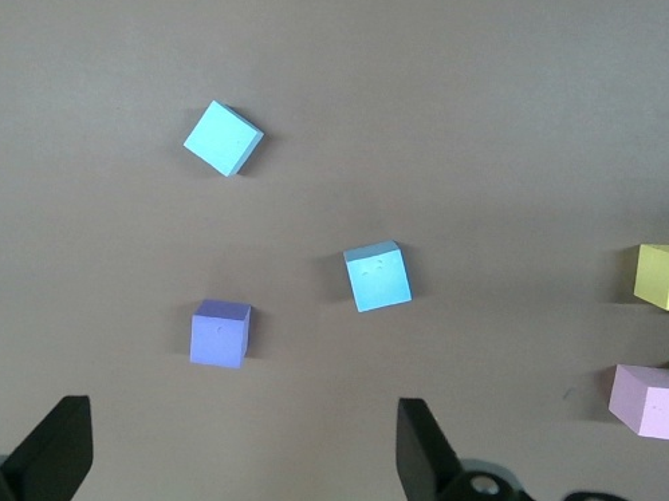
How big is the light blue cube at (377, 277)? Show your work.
Physical span ~ 7.0 cm
Opposite edges: (370, 246), (385, 306)
Span in pixels = sqrt((385 - 370)**2 + (306 - 246)**2) = 62 px
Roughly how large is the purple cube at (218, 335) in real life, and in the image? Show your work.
Physical span ~ 7.5 cm
Opposite edges: (216, 365), (222, 302)
Span in pixels = sqrt((222 - 216)**2 + (365 - 302)**2) = 63 px
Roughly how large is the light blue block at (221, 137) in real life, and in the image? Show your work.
Physical span ~ 6.4 cm
Opposite edges: (199, 122), (247, 156)
Span in pixels = sqrt((247 - 199)**2 + (156 - 122)**2) = 59 px
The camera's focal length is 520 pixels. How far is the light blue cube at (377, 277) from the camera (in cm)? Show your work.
Depth = focal length * physical span / span in pixels = 520 * 7.0 / 62 = 58.7 cm
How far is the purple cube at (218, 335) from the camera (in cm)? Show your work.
Depth = focal length * physical span / span in pixels = 520 * 7.5 / 63 = 61.9 cm
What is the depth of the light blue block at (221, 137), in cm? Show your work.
Depth = focal length * physical span / span in pixels = 520 * 6.4 / 59 = 56.4 cm
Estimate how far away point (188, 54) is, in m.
0.61
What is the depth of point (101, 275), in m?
0.66
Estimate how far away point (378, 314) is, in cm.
64.2
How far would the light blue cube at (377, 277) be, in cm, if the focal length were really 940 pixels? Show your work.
Depth = focal length * physical span / span in pixels = 940 * 7.0 / 62 = 106.1 cm
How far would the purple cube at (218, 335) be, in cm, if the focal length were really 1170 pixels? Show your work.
Depth = focal length * physical span / span in pixels = 1170 * 7.5 / 63 = 139.3 cm
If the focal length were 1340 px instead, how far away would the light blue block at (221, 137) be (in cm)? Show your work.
Depth = focal length * physical span / span in pixels = 1340 * 6.4 / 59 = 145.4 cm
